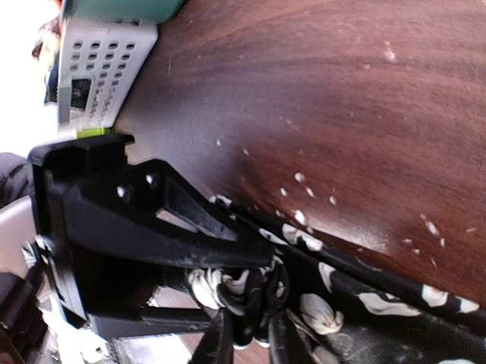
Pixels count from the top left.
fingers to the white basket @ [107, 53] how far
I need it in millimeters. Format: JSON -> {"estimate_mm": 221}
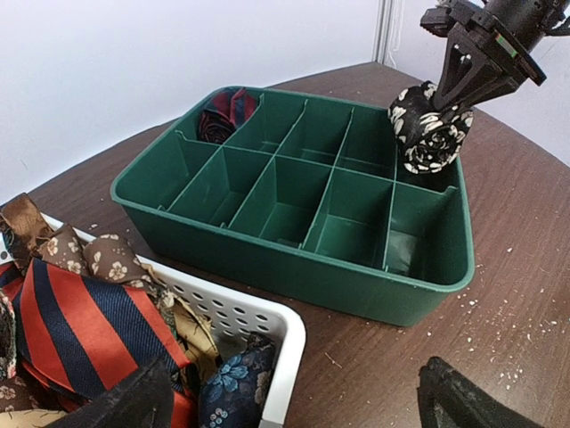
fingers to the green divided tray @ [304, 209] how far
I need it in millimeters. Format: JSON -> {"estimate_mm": 248}
